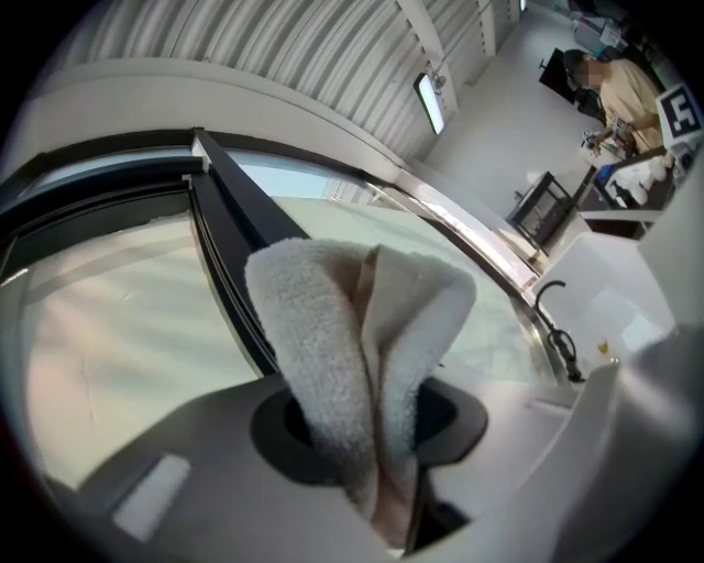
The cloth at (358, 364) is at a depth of 0.061 meters.
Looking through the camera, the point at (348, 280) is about 0.073 meters away.
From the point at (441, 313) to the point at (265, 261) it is 0.077 meters.
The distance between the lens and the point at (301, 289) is 0.062 meters.
